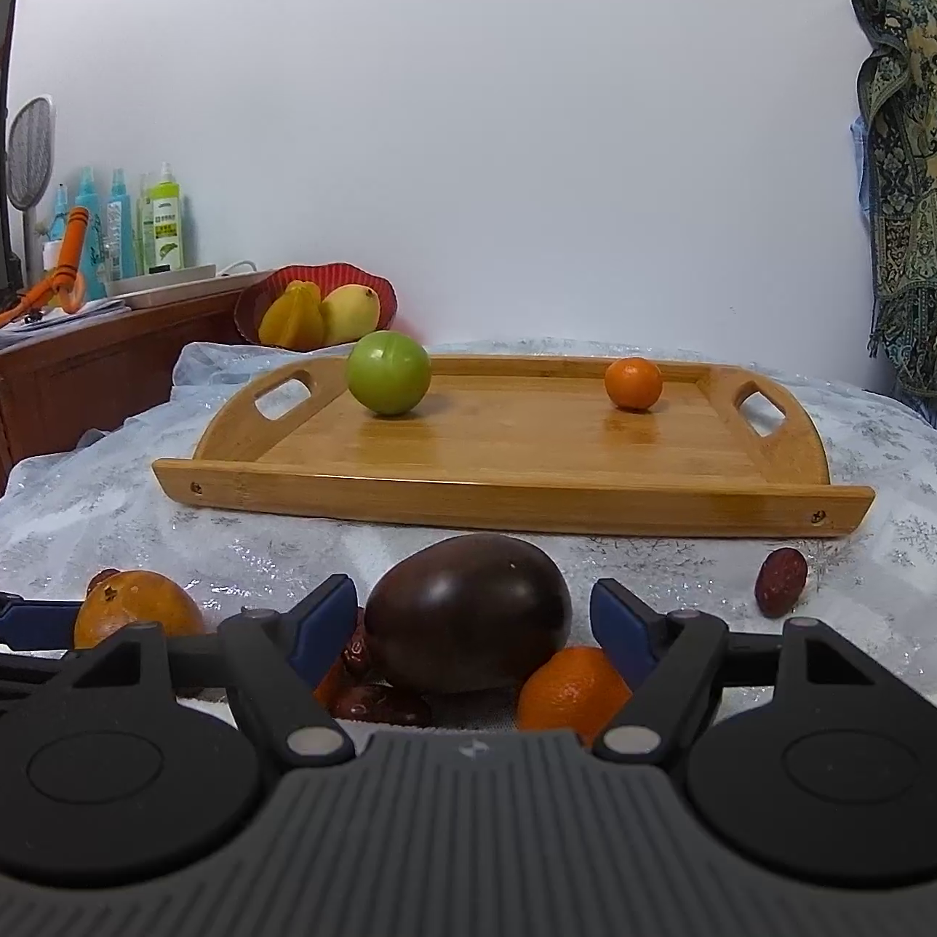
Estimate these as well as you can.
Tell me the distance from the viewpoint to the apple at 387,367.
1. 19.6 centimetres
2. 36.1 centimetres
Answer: 2.
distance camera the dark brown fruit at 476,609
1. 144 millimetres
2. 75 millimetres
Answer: 1.
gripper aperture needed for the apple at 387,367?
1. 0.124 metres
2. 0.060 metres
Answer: 2.
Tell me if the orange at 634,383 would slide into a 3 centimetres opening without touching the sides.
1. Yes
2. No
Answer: 2.
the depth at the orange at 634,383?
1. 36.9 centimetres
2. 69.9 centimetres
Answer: 1.
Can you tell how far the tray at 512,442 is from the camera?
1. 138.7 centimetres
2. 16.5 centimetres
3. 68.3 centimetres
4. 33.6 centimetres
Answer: 4.
